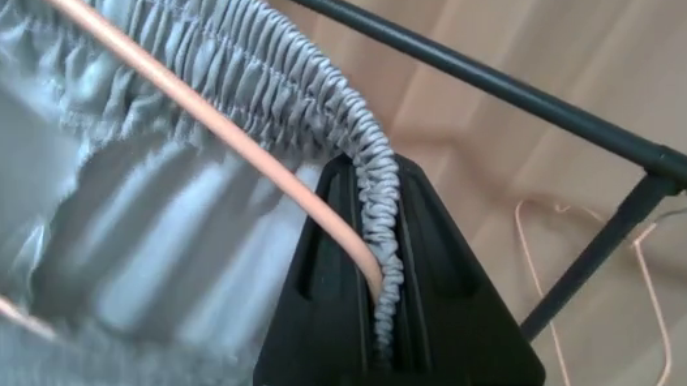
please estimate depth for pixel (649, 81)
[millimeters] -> 464 mm
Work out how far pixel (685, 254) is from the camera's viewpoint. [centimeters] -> 54.3 cm
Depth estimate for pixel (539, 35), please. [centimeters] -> 48.7 cm
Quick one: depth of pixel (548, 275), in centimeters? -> 62.0 cm
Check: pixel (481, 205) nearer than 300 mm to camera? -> nope
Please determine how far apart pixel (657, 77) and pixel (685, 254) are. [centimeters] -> 23.9 cm
